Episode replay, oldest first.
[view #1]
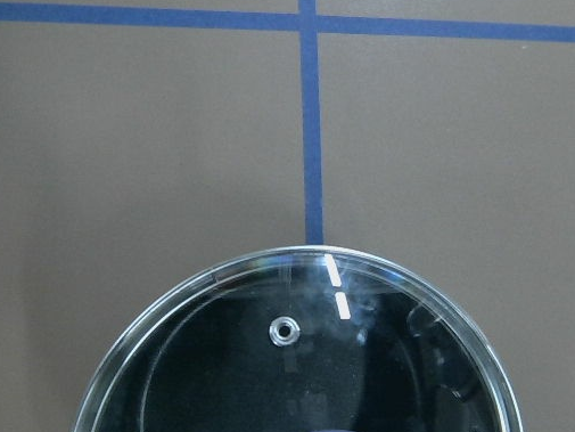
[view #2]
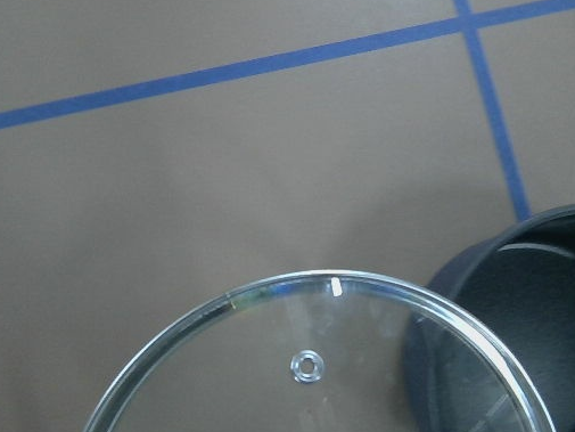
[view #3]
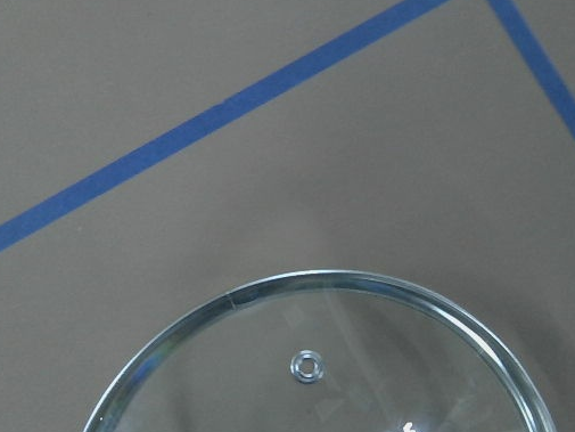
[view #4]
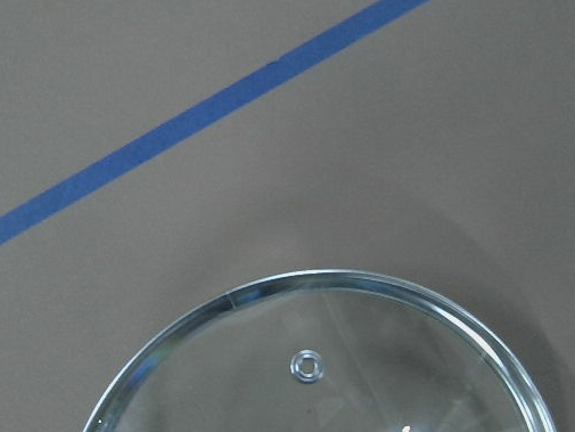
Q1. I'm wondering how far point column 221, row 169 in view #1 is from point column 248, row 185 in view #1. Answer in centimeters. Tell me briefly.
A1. About 1.7 cm apart.

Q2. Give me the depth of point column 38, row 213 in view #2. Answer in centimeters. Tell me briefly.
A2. Approximately 31.3 cm.

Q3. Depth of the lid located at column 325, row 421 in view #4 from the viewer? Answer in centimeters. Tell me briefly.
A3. Roughly 20.5 cm.

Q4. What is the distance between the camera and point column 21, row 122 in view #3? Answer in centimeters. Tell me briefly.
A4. Point column 21, row 122 in view #3 sits about 24.4 cm away.

